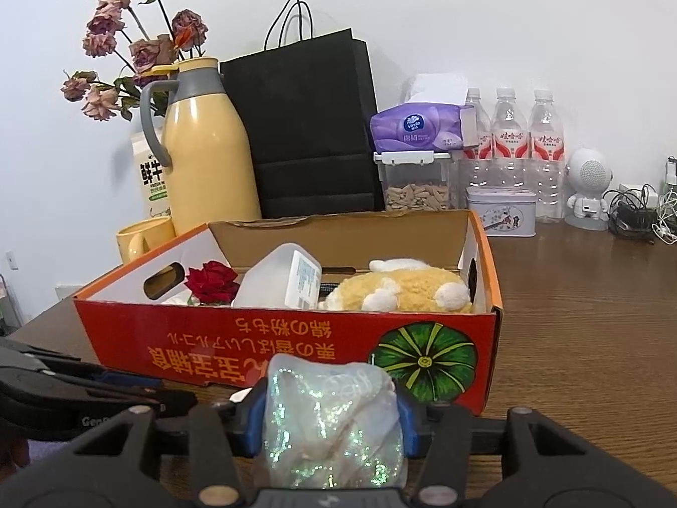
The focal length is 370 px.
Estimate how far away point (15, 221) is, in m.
1.085
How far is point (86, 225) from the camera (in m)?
0.952
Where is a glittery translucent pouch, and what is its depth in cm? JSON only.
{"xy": [333, 430], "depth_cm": 10.1}
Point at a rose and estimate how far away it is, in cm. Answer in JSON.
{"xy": [213, 283], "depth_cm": 34.8}
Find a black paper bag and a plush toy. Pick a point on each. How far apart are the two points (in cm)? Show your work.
Black paper bag: pixel (305, 102), depth ~ 53.0 cm
Plush toy: pixel (397, 285), depth ~ 23.8 cm
Offset across the image ~ 31.2 cm
Depth offset = 53.0 - 23.8 = 29.2 cm
Straight-line distance = sqrt(offset across the image**2 + depth offset**2) = sqrt(31.2**2 + 29.2**2) = 42.7 cm
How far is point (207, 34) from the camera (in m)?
0.610
